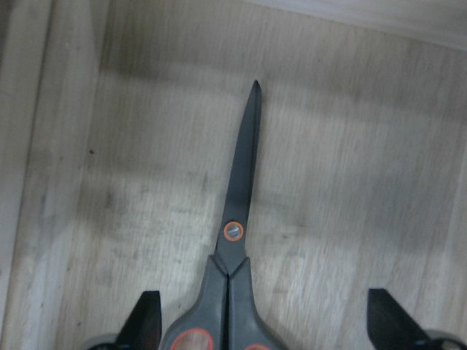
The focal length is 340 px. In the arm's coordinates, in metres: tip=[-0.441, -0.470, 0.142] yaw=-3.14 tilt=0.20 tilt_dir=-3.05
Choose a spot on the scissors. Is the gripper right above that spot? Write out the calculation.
Scissors: pixel (222, 315)
Going straight down, the gripper lands at: (249, 278)
Error right in the picture: about -0.014 m
Error up in the picture: about -0.020 m
Picture right, in the arm's axes = (cos(yaw), sin(yaw)) = (cos(-3.14), sin(-3.14)) = (-1.000, -0.002)
Picture up, in the arm's axes = (-sin(yaw), cos(yaw)) = (0.002, -1.000)
Move = error right * picture right + error up * picture up = -0.014 * (-1.000, -0.002) + (-0.020) * (0.002, -1.000) = (0.014, 0.020) m
Target = tip + move = (-0.441, -0.470) + (0.014, 0.020) = (-0.427, -0.450) m
Length of the move = sqrt(0.014^2 + 0.020^2) = 0.024 m
Lined up (within 0.02 m)? 0.024 >= 0.02, so no
